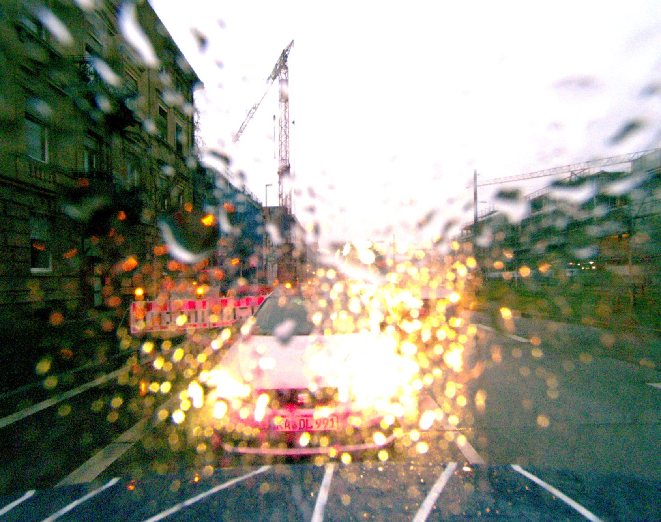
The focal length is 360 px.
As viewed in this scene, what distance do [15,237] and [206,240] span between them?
15588mm

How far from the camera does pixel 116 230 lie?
15550mm

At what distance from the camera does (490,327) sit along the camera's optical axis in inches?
409

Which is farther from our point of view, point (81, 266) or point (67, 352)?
point (81, 266)

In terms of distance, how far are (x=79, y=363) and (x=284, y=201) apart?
32380mm

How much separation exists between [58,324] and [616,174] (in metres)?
80.8

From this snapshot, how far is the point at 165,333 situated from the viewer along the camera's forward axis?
1048 cm

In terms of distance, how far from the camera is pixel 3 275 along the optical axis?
1019 cm

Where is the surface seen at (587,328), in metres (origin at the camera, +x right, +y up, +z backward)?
(7.02, -1.86, -9.67)

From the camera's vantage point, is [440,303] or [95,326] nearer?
[440,303]

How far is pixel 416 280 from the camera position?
10337 mm

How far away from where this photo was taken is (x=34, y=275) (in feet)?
37.9

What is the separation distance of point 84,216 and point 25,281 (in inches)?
122

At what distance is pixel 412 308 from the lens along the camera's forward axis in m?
10.3

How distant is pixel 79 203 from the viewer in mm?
12904

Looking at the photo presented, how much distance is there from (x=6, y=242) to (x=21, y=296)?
164 centimetres

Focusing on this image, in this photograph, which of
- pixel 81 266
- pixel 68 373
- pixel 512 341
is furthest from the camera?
pixel 81 266

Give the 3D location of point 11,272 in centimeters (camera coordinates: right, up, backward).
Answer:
(-922, -36, -1044)

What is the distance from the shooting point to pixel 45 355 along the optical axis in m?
8.21

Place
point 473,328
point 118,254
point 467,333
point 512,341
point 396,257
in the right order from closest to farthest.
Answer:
point 512,341
point 467,333
point 473,328
point 118,254
point 396,257

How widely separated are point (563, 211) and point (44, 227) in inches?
3216

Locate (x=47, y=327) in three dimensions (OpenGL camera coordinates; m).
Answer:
(-9.14, -2.17, -11.55)
